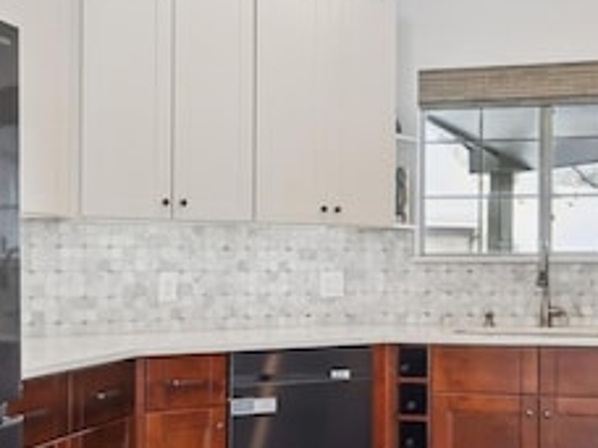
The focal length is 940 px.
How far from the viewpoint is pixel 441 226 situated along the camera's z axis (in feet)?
14.4

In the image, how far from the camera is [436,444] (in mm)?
3642

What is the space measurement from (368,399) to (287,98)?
1.25m

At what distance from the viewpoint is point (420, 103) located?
4376mm

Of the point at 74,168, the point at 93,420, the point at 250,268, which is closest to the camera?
the point at 93,420

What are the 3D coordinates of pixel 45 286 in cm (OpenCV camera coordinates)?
(-93, 24, 359)

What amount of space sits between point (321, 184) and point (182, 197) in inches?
23.7

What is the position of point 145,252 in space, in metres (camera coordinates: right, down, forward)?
(-0.61, 0.12, 3.89)

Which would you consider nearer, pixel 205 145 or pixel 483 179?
pixel 205 145

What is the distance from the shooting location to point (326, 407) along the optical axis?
354 cm

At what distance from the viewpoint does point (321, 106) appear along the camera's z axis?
3.93 m

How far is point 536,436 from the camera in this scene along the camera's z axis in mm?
3527

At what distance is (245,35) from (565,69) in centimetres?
145

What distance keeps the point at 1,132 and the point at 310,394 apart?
5.67ft

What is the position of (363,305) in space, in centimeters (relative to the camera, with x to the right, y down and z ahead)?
(30, 37, 431)

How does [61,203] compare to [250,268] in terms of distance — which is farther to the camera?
[250,268]

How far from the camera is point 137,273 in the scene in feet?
12.7

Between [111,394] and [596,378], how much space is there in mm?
1761

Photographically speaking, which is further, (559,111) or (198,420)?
(559,111)

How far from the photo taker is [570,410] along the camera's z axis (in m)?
3.49

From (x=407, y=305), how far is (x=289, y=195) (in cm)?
88

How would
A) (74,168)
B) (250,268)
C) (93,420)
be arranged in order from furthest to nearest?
1. (250,268)
2. (74,168)
3. (93,420)

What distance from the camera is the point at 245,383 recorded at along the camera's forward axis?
3392 millimetres
